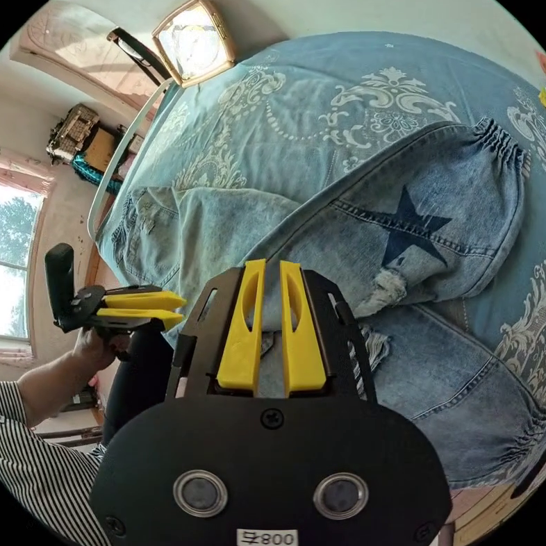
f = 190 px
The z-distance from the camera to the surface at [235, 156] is 36.1 centimeters.
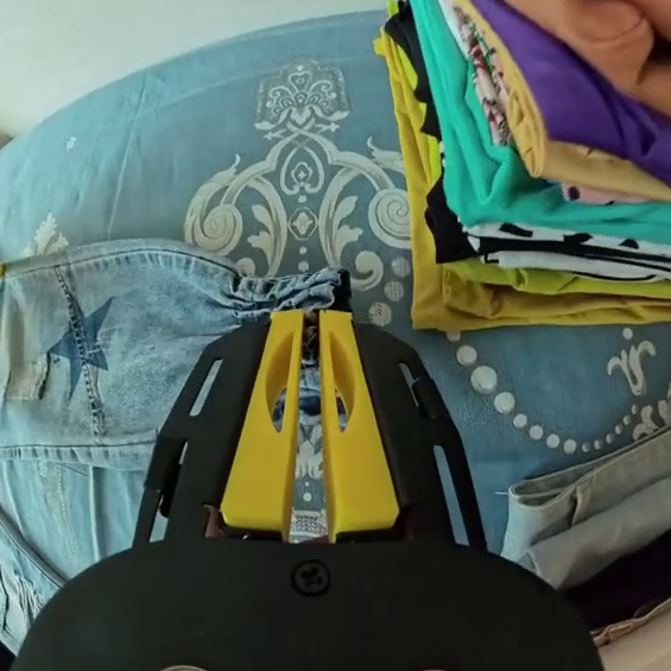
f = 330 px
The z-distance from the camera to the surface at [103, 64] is 35.7 centimeters.
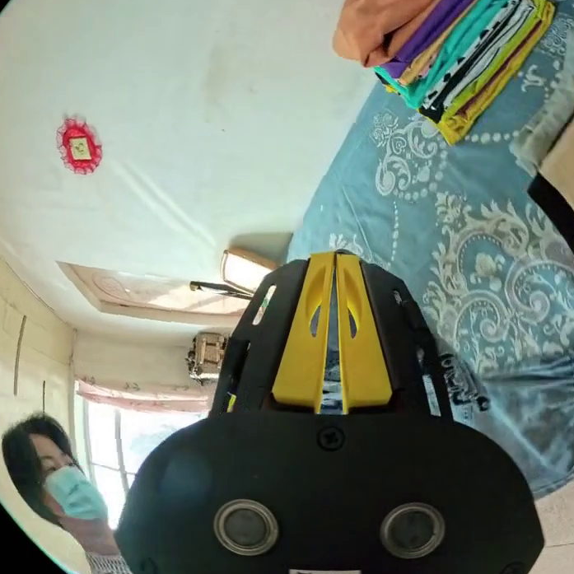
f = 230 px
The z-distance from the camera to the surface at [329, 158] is 77.9 centimeters.
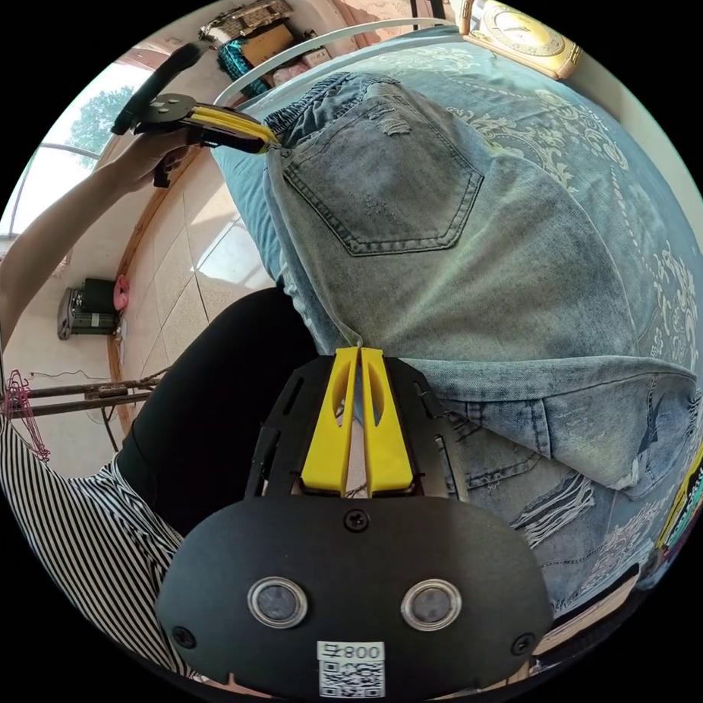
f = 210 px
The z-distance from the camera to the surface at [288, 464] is 6.2 centimeters.
